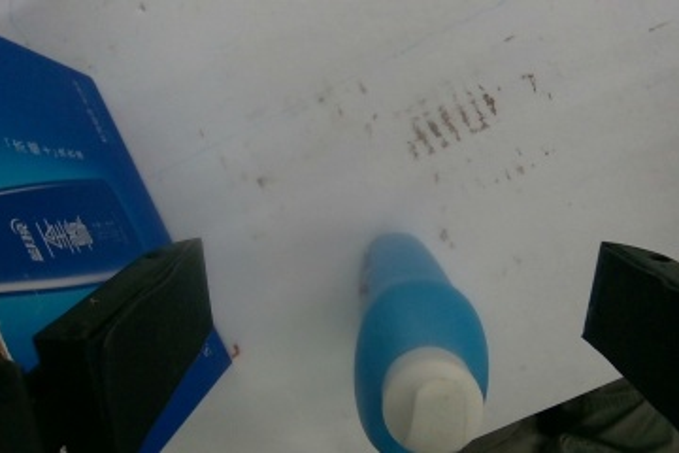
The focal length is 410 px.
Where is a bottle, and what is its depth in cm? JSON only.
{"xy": [423, 346], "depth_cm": 13.9}
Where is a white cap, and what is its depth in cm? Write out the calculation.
Position in the image: (430, 389)
Edge pixels: (383, 400), (481, 400)
Size in pixels = 481 - 383 = 98 px
Actual size ≈ 3.1 cm
Depth = focal length · actual size / size in pixels = 410 · 3.1 / 98 = 13.0 cm
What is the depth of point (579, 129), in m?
0.30
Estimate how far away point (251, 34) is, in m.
0.30
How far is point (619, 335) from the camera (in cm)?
8.6
